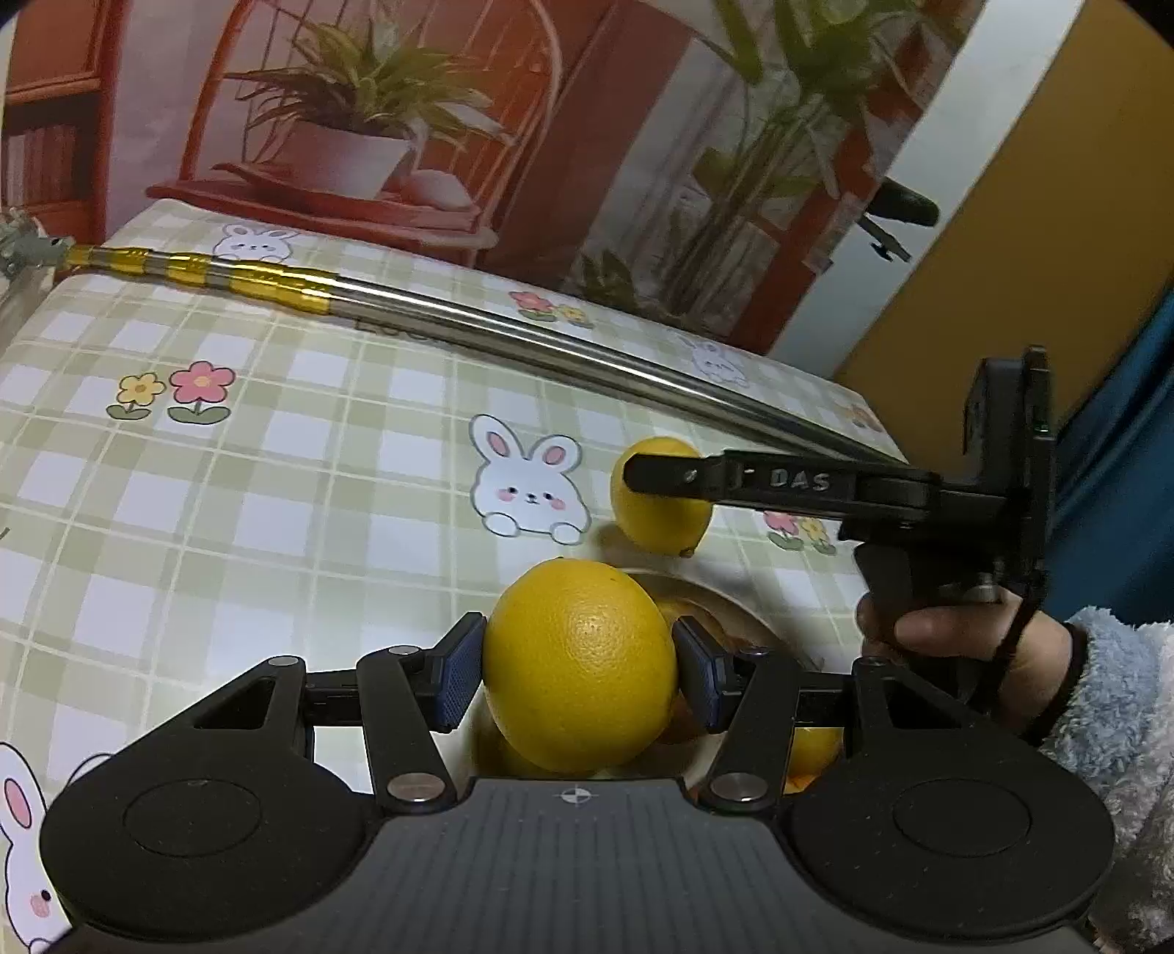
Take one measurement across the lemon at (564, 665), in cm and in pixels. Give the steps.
True span ≈ 4.6 cm
Edge pixels: (484, 673), (674, 656)
Apparent span = √((674 - 484)² + (673 - 656)²) = 191 px
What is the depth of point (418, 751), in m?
0.067
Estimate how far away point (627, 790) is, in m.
0.060
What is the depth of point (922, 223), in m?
0.821
